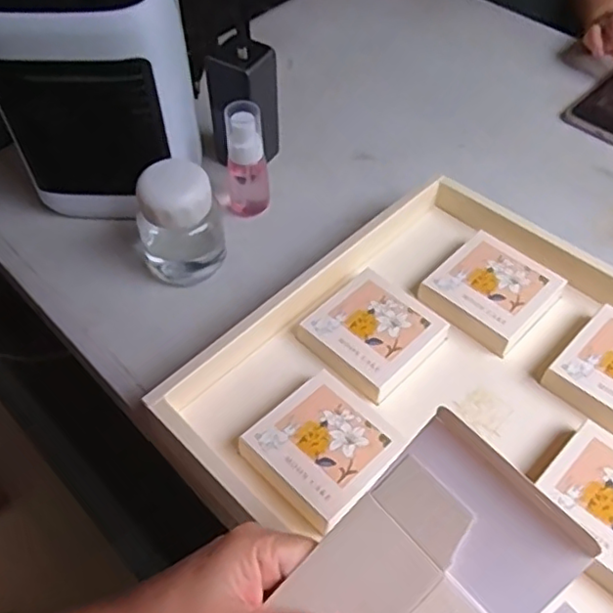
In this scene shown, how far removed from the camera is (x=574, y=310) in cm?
52.0

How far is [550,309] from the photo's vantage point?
52.0cm

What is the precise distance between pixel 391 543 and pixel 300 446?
0.147 meters

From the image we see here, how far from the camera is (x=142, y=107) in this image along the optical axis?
53.3 cm

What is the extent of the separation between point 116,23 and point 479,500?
43.4cm

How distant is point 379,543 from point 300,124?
21.91 inches

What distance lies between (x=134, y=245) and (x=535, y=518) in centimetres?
46.6

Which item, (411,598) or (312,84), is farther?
(312,84)

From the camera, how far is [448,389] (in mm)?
480

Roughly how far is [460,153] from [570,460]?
0.407 meters

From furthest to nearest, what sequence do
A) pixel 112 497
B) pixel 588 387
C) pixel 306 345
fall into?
pixel 112 497, pixel 306 345, pixel 588 387

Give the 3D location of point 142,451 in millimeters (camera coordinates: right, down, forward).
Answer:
(-371, 326, 1397)

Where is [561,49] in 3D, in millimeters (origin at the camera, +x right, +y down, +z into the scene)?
(338, -341, 850)

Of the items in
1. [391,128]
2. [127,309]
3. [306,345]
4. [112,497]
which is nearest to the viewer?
[306,345]

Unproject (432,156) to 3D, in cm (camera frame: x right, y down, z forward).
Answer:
(14.1, -16.8, 71.3)

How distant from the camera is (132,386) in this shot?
525 mm

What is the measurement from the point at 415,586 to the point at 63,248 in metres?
0.494

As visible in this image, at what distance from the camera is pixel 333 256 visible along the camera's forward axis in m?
0.534

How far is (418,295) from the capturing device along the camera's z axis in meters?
0.530

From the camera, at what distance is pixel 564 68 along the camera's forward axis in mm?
829

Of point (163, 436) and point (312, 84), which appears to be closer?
point (163, 436)

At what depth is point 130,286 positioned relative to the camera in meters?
0.587
